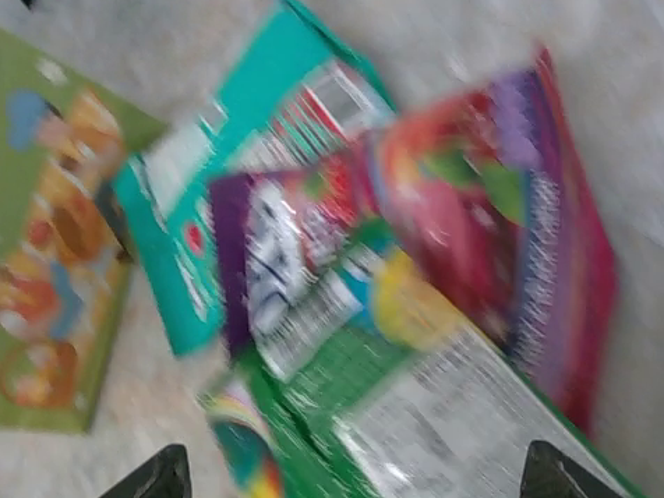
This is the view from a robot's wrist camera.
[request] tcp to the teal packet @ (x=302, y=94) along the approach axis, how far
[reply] approx. 19.4 cm
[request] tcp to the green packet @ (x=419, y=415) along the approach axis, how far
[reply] approx. 4.5 cm
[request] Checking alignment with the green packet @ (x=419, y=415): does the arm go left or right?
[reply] right
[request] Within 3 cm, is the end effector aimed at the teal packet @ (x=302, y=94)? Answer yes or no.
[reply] no
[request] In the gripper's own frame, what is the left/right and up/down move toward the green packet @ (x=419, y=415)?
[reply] 1.7 cm right, 2.6 cm down
